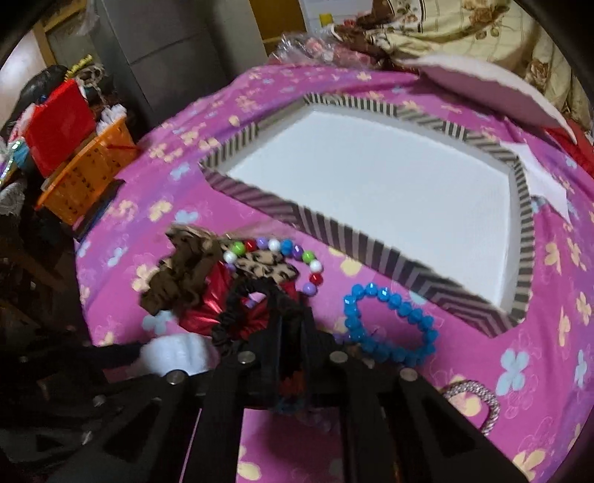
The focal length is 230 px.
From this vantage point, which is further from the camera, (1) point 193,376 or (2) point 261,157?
(2) point 261,157

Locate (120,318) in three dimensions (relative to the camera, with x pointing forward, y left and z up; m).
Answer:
(0.188, 0.176, -0.068)

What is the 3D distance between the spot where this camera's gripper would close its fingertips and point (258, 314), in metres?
0.025

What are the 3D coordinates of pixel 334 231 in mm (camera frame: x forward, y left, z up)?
(153, -33, 16)

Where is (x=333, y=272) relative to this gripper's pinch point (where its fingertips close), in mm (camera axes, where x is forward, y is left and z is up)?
(38, -34, 23)

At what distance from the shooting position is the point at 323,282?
16.5 centimetres

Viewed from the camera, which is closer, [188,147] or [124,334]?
[124,334]

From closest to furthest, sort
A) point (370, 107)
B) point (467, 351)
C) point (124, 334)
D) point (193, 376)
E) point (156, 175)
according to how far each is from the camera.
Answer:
point (193, 376), point (467, 351), point (124, 334), point (370, 107), point (156, 175)

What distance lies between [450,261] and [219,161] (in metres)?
0.267

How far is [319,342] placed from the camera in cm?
9.0

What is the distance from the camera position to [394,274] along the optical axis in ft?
0.465

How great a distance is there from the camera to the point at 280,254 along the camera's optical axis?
17.1 cm

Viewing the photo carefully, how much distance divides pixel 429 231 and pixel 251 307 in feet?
0.505

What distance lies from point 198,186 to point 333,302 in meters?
0.231

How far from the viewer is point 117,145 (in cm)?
37.7

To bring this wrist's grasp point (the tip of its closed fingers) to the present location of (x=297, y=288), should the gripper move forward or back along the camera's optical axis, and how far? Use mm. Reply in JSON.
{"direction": "forward", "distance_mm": 37}

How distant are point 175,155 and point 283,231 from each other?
0.294m

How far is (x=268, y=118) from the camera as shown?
0.276 metres

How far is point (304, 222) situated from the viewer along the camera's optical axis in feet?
0.573

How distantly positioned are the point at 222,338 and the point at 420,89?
23.73 inches

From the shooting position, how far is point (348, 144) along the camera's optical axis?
0.827 ft

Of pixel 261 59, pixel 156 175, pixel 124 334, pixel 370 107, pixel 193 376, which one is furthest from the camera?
pixel 261 59

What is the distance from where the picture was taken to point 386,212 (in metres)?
0.184

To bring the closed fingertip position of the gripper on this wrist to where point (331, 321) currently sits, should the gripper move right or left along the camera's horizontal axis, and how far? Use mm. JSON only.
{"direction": "right", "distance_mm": 29}

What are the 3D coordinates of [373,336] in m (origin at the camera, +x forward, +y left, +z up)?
(0.134, -0.057, -0.054)

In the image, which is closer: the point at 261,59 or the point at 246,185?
the point at 246,185

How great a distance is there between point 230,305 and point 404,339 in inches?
4.59
